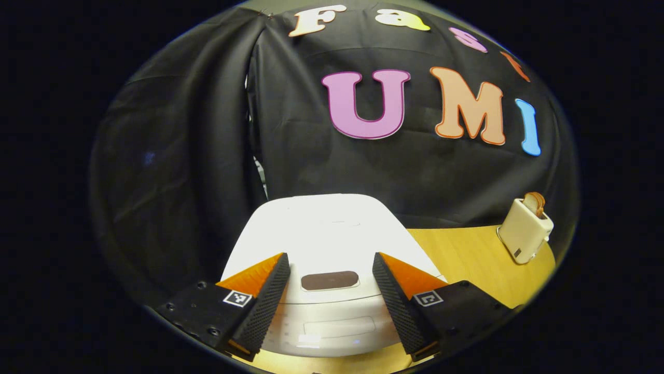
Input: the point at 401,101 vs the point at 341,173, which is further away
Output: The point at 341,173 is deeper.
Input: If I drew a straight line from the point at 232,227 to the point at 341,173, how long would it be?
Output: Looks like 473 mm.
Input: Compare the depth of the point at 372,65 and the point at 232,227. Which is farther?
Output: The point at 232,227, by depth.
